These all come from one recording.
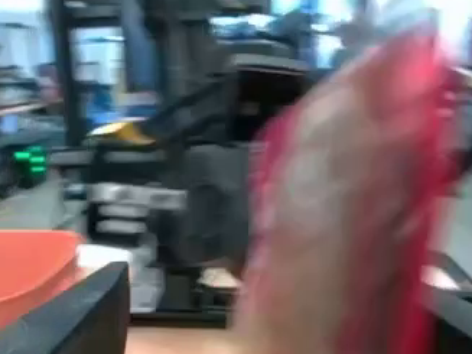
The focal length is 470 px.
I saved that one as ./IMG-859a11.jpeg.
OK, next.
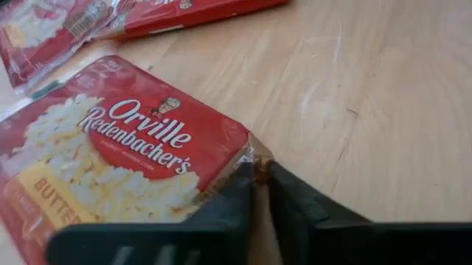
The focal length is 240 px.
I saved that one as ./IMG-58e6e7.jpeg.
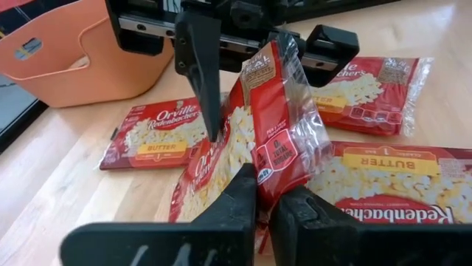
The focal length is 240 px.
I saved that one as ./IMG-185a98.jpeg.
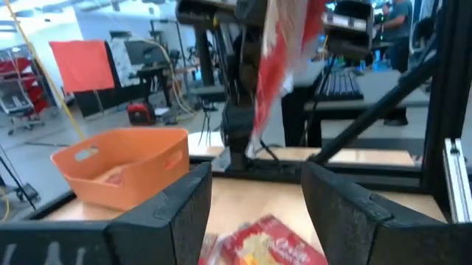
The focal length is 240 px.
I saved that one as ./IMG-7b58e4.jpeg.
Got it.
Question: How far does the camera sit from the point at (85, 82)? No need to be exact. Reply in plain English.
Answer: I'd say 444 centimeters.

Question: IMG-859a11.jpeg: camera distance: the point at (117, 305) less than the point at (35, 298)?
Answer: yes

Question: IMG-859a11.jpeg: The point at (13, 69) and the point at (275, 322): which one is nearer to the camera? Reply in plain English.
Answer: The point at (275, 322) is the nearer one.

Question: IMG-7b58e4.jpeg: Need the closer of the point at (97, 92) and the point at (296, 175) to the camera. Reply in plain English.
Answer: the point at (296, 175)

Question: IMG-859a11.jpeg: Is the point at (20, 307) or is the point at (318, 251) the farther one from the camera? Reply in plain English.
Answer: I'd go with the point at (20, 307).

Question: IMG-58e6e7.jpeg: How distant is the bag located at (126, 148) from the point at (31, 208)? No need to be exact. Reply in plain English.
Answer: 5 centimeters or so.

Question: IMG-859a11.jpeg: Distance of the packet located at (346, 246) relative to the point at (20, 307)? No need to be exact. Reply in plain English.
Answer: approx 39 centimeters

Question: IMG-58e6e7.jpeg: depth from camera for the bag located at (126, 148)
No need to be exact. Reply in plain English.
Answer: Roughly 12 centimeters.

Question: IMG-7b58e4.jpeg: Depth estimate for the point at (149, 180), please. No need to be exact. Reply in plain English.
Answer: I'd say 44 centimeters.

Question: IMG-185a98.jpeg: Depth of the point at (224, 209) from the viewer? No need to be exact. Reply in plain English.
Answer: 6 centimeters.

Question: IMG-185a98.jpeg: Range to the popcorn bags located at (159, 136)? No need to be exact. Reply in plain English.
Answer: 28 centimeters, roughly.

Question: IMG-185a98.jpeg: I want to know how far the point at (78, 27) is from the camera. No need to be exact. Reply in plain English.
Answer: Roughly 47 centimeters.

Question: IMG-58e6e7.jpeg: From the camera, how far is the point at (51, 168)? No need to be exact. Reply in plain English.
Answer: Maybe 12 centimeters.

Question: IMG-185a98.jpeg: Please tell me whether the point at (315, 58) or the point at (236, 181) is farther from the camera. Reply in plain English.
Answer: The point at (315, 58) is farther.

